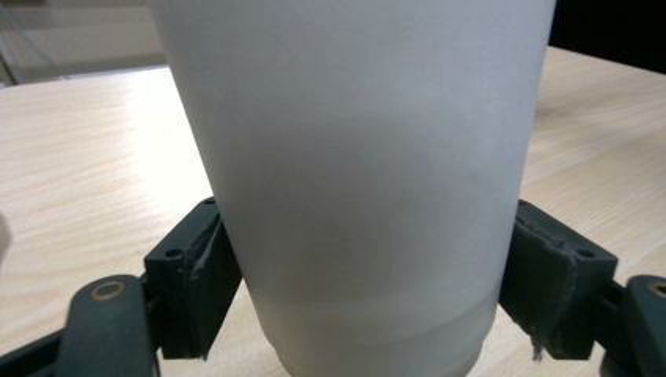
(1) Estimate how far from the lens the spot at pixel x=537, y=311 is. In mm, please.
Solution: 71 millimeters
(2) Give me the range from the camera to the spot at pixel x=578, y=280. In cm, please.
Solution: 6.1 centimeters
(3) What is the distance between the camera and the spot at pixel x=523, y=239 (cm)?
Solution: 7.4 centimeters
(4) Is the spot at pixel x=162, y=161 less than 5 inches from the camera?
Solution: Nope
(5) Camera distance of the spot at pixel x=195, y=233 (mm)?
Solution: 75 millimeters
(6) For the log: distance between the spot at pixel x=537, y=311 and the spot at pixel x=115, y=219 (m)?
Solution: 0.222 meters
